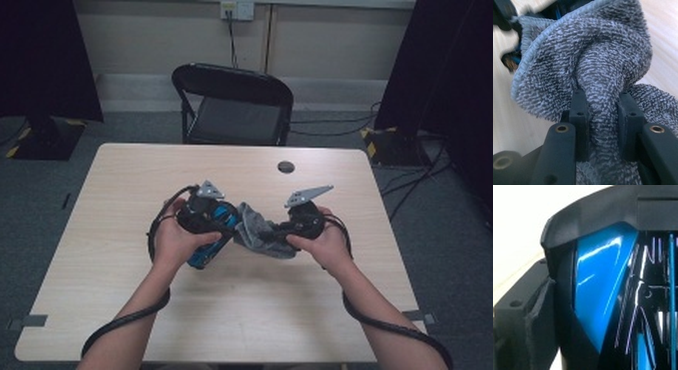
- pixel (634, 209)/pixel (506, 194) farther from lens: pixel (506, 194)
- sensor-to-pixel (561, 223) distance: 8.0 centimeters
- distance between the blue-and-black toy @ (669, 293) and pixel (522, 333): 3.8 centimeters
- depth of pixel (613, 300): 7.7 centimeters
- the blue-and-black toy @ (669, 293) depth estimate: 7.3 centimeters
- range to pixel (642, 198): 7.2 centimeters
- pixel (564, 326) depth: 8.3 centimeters
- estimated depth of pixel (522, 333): 7.1 centimeters
